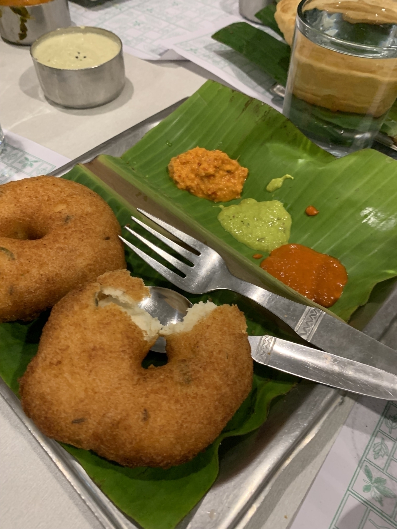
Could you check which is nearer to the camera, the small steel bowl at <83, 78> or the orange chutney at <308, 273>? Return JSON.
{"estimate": "orange chutney"}

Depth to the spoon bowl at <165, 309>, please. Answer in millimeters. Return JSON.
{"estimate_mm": 225}

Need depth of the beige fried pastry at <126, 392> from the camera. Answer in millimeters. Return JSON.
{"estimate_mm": 185}

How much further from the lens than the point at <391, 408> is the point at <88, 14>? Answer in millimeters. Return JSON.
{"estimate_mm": 226}

